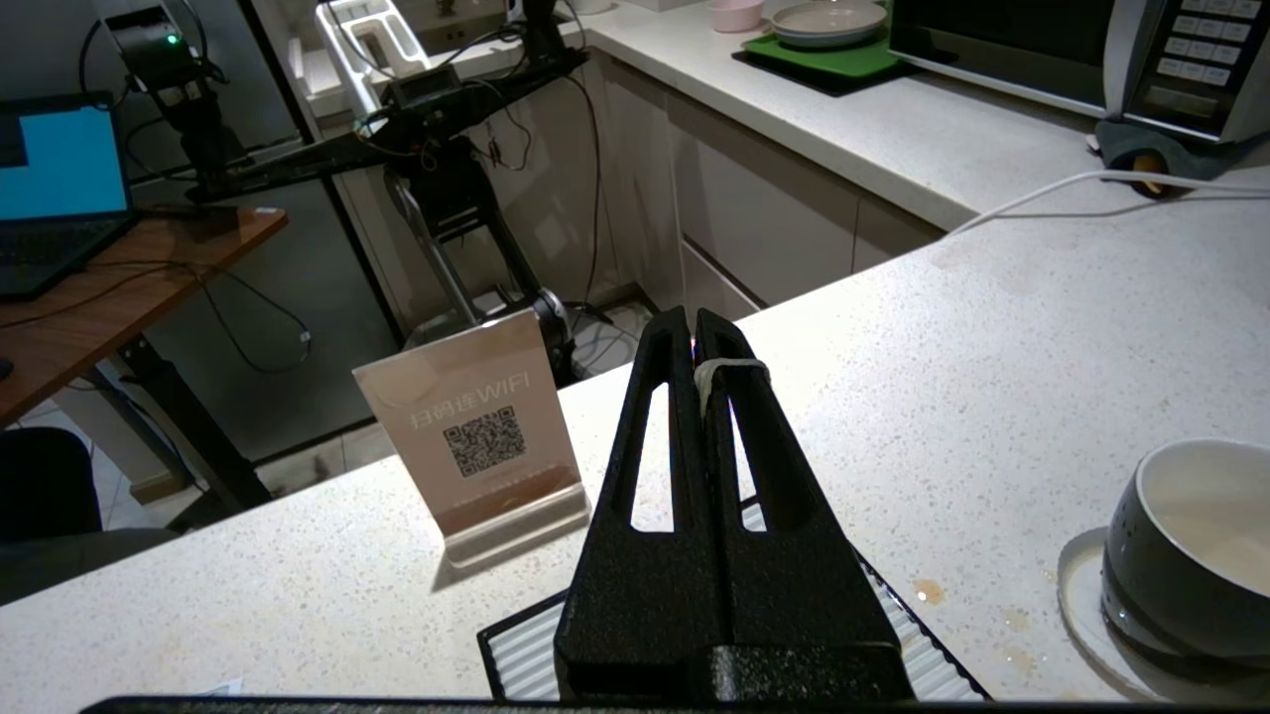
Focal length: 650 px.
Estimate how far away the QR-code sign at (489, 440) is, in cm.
39.7
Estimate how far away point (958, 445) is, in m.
0.452
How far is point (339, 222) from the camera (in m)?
1.469
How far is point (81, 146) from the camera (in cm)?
104.1
